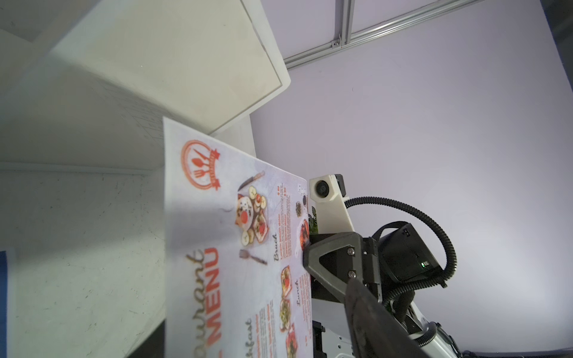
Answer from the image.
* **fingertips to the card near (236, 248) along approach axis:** 0.6 centimeters
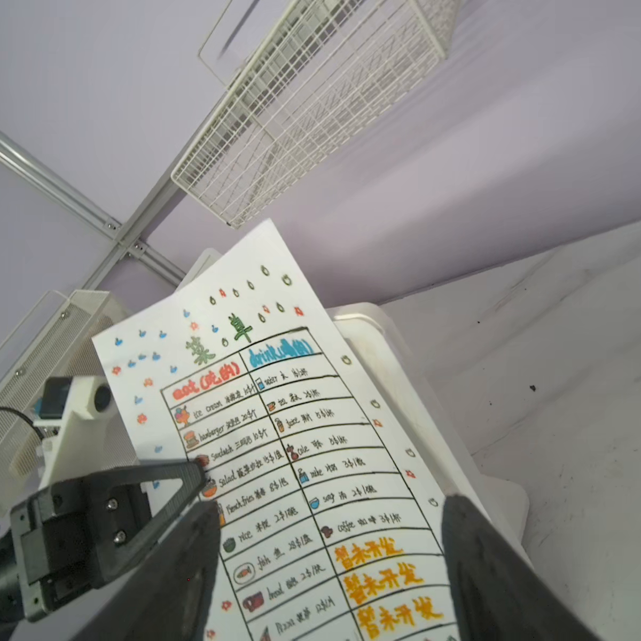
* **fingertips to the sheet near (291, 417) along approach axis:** 12.5 centimeters
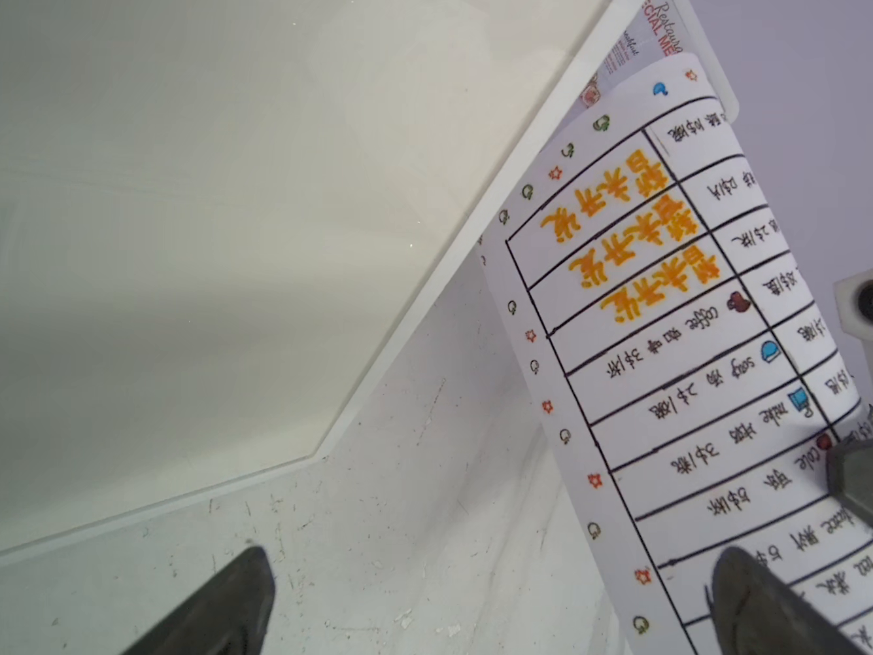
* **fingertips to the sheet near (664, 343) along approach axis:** 9.3 centimeters
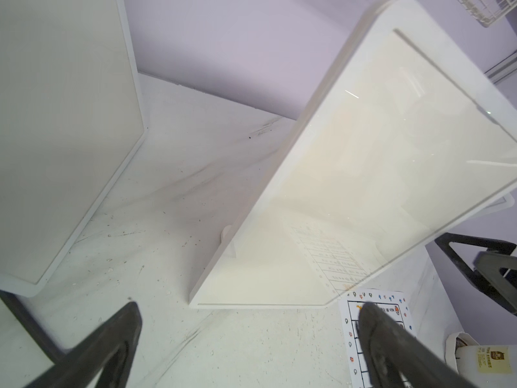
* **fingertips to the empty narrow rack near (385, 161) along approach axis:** 8.4 centimeters
